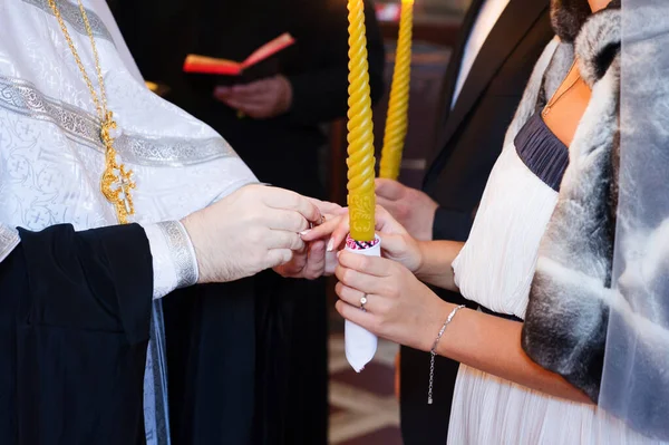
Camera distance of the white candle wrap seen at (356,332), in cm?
125.8 cm.
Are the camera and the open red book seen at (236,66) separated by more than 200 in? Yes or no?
No.
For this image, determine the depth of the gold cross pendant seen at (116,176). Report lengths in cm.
136.3 cm.
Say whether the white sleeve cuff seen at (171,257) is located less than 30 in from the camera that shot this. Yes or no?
No.
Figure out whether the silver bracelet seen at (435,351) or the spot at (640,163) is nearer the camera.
The spot at (640,163).
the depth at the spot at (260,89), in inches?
89.8 in.
